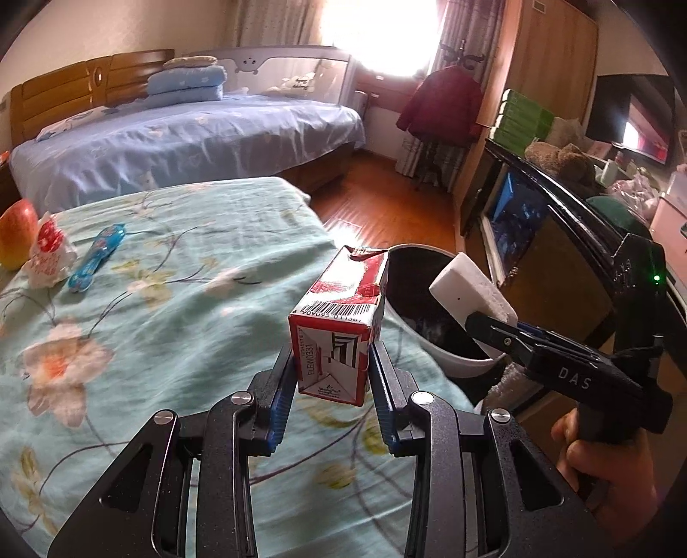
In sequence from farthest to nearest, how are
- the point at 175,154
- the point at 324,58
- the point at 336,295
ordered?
the point at 324,58 > the point at 175,154 > the point at 336,295

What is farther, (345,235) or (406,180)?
(406,180)

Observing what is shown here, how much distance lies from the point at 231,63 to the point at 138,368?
2484 millimetres

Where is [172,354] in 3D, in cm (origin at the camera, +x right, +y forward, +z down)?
(-11.2, 15.9, 5.1)

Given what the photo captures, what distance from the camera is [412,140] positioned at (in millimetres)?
2032

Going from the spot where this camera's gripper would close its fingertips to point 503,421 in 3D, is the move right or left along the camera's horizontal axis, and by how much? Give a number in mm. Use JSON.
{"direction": "right", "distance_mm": 53}

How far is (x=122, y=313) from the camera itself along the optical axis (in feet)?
0.560

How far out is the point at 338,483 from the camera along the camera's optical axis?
120 mm

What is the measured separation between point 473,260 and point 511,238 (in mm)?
258

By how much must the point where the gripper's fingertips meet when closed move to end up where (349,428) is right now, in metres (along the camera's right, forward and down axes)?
(0.012, 0.017, 0.056)

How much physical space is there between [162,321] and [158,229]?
0.143 meters

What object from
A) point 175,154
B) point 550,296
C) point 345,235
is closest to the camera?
point 550,296

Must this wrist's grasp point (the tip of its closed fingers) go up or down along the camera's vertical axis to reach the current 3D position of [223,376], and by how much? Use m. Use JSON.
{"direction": "down", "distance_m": 0.028}

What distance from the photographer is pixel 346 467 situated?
128mm

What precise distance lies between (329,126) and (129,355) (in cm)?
129.2

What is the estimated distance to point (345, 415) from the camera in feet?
0.506

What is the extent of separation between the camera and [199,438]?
0.205ft

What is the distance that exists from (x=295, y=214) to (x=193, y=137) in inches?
17.24

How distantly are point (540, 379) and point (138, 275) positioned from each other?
0.313 meters

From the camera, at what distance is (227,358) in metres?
0.169

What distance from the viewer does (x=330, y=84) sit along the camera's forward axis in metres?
1.487

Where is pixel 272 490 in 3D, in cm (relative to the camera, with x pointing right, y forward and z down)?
(-3.2, 11.0, 11.5)

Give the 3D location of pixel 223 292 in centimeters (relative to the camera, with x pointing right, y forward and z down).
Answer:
(-8.8, 20.8, 0.9)

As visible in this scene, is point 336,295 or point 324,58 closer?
point 336,295

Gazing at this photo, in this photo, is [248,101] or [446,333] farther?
[248,101]

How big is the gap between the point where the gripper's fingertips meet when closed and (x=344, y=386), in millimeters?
26

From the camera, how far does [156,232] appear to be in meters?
0.254
